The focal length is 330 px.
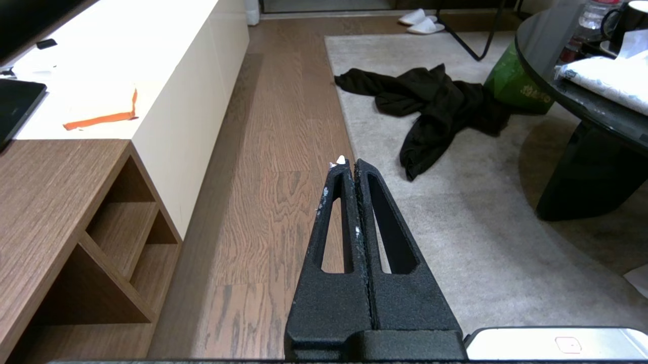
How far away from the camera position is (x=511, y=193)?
38.77 inches

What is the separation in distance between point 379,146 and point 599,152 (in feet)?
1.938

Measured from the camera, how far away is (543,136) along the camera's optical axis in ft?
3.867

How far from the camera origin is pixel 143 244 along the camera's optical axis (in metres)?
0.560

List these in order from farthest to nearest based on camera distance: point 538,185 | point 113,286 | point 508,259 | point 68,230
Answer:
point 538,185, point 508,259, point 113,286, point 68,230

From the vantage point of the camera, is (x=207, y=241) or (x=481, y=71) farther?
(x=481, y=71)

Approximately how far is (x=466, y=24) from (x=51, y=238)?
224.9 cm

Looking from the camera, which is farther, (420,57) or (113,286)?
(420,57)

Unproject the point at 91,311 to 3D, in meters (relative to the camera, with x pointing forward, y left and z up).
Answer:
(0.545, 0.379, -0.202)

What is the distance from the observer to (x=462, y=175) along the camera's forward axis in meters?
1.042

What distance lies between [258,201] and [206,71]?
0.382 m

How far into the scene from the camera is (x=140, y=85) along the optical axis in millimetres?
619

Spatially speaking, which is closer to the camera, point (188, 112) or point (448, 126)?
point (188, 112)

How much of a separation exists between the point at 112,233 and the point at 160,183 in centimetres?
11.9

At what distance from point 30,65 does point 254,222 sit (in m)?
0.575

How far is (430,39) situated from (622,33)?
1261 mm

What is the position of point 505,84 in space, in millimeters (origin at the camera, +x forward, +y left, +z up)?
(1220, -680, 389)

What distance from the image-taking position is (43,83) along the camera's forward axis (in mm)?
595

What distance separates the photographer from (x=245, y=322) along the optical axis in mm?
719

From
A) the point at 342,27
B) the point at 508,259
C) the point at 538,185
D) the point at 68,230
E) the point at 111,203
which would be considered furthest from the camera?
the point at 342,27

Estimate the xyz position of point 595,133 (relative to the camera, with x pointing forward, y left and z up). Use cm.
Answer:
(69.5, -57.9, 11.7)

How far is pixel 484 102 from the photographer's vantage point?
125.8cm

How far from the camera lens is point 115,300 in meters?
0.520
